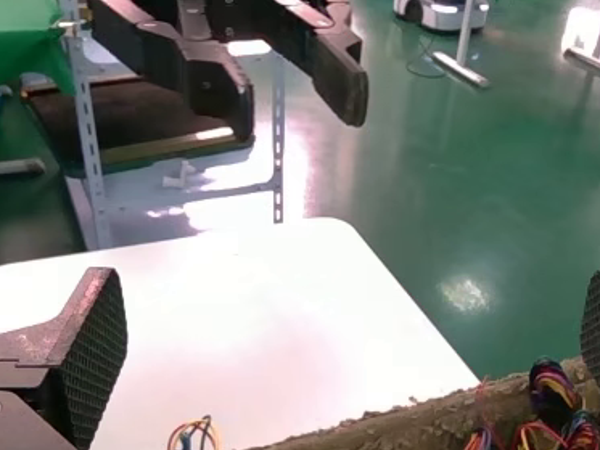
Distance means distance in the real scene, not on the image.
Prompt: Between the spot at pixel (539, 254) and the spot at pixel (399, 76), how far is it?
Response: Approx. 1.71m

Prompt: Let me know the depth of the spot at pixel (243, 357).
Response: Approx. 0.85m

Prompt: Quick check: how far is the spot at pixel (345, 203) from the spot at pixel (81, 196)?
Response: Approx. 0.94m

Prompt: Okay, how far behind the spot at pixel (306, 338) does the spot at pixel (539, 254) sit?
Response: Approx. 1.46m

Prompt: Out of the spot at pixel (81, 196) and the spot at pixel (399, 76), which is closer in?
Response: The spot at pixel (81, 196)

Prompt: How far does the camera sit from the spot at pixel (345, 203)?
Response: Approx. 2.62m

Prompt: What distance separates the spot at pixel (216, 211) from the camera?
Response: Approx. 2.24m

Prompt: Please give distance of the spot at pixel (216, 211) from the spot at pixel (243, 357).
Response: Approx. 1.41m

